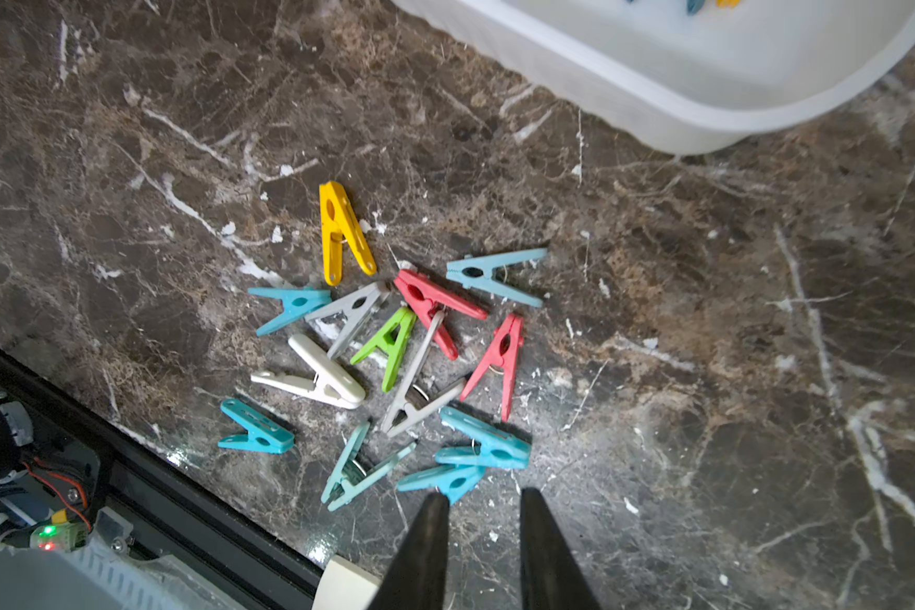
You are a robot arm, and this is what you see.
- the yellow clothespin @ (339, 224) L/R of the gripper: left
- the teal clothespin @ (301, 300) lateral offset from jaws (inches; count right as positive): -4.6
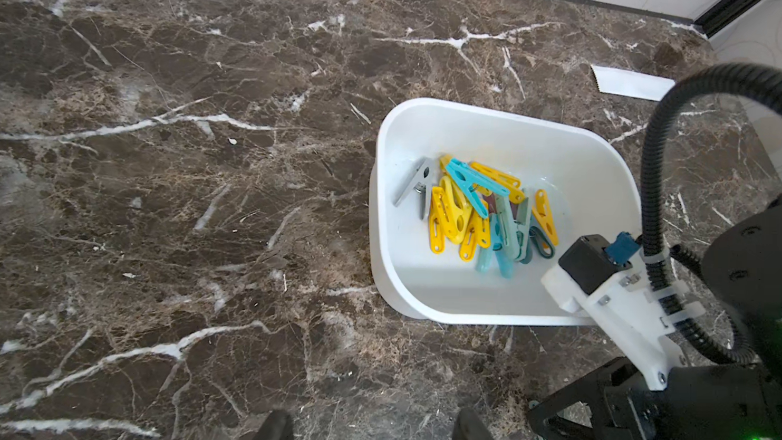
- the teal clothespin @ (462, 173) L/R of the gripper: right
- the white storage box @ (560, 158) lateral offset from jaws (inches; positive means right): 7.3
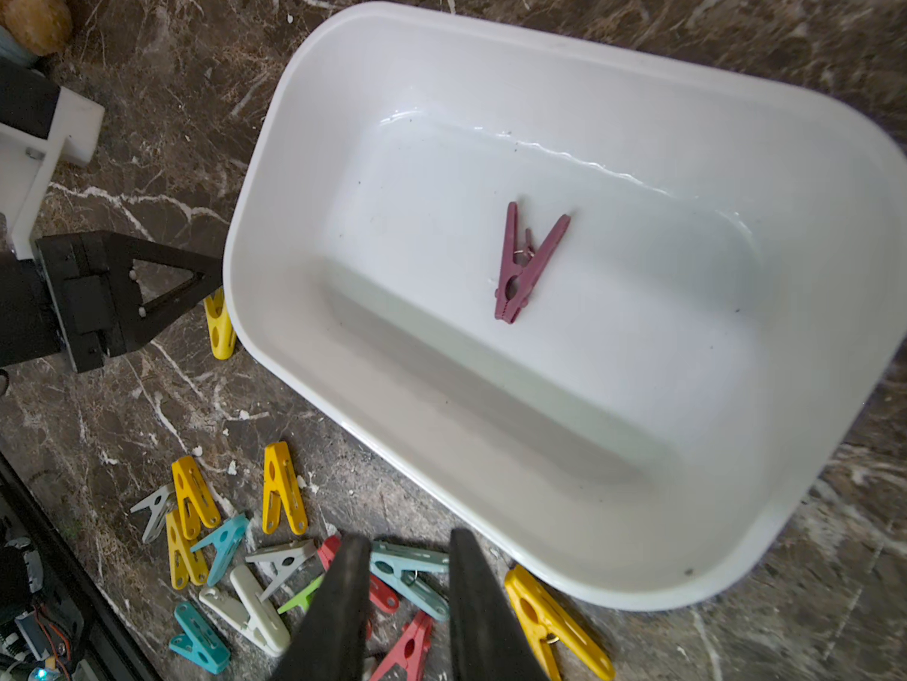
- the orange-yellow clothespin @ (282, 492) L/R of the gripper: left
- the yellow clothespin @ (542, 615) lateral offset from jaws (inches; use signs: + is right): 2.5
